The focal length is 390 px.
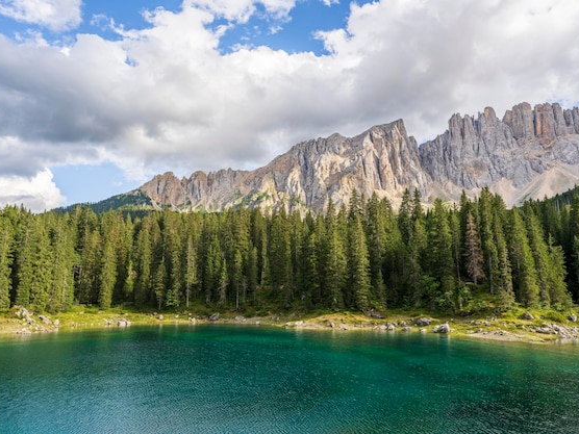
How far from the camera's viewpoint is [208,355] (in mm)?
59428

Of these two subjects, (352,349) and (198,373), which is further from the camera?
(352,349)

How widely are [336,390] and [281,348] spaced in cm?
2620

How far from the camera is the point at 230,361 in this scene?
179 ft

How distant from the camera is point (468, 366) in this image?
49.6 meters

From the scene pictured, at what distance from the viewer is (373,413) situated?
32.7 meters

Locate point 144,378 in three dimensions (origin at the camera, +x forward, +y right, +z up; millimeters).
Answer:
(45465, -17099, -19062)

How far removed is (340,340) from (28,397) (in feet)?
162

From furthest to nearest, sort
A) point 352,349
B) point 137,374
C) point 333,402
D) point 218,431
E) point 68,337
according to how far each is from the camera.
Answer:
point 68,337 → point 352,349 → point 137,374 → point 333,402 → point 218,431

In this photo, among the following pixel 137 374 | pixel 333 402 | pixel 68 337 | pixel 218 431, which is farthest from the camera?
pixel 68 337

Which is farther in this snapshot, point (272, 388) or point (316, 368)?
point (316, 368)

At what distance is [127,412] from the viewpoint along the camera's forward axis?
33.5 meters

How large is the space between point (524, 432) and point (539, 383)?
15.7 metres

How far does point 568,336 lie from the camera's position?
2850 inches

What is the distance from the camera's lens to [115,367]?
50.2m

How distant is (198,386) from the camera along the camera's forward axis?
4188 cm

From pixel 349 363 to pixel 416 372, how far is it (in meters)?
8.70

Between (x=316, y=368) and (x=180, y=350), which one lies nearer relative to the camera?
(x=316, y=368)

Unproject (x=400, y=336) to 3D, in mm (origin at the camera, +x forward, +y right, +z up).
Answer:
(76072, 21529, -23398)

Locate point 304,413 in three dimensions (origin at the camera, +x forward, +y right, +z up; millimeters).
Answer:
(32815, 1263, -16636)

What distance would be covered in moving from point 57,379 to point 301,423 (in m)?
29.9

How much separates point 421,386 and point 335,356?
1743cm

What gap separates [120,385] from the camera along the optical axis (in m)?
42.0
